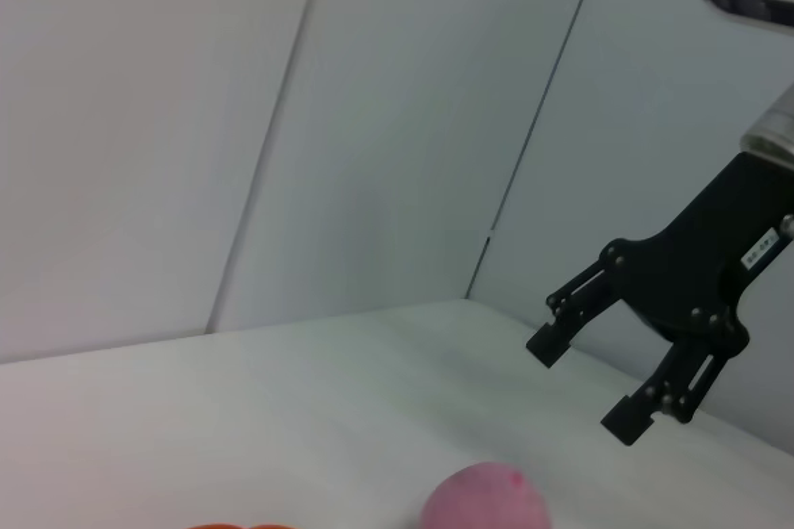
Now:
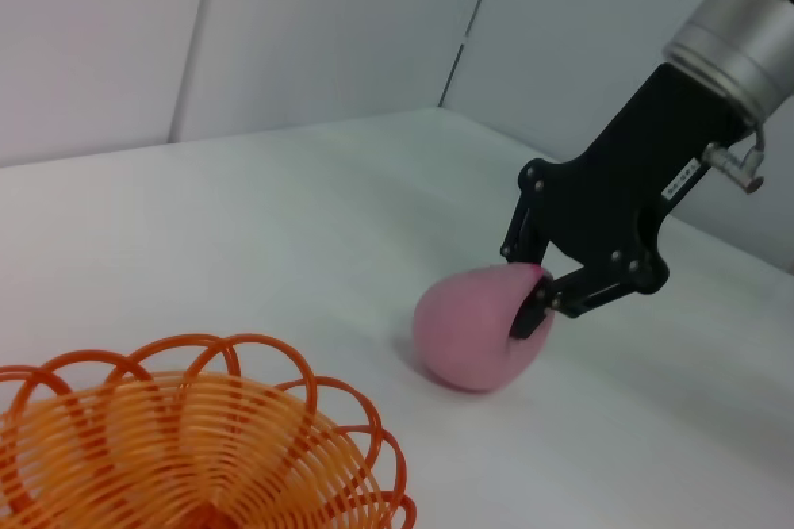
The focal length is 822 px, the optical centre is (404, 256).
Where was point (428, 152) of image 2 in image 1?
[454, 341]
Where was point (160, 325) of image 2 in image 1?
[185, 515]
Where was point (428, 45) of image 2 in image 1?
[454, 240]
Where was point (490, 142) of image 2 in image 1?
[515, 332]
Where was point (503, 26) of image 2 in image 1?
[525, 223]
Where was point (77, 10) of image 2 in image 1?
[132, 215]
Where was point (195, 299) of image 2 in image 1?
[221, 489]
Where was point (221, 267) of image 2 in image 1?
[247, 455]
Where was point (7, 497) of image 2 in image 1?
out of view
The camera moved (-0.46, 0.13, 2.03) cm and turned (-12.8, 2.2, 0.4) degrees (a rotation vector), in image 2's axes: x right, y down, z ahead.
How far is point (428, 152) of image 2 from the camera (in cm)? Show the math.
Same point in image 1: (454, 341)
Lens distortion: small
Corrected for the turn = (454, 341) rotated by (12.8, -2.2, -0.4) degrees = (422, 156)
Parallax in x = 422 − 428 = -6 px, too small to triangulate
Depth ≈ 72.9 cm
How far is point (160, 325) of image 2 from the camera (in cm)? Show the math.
Same point in image 1: (185, 515)
Lens distortion: small
Corrected for the turn = (185, 515) rotated by (12.8, -2.2, -0.4) degrees = (162, 327)
Parallax in x = 162 − 160 = 2 px, too small to triangulate
Depth ≈ 36.8 cm
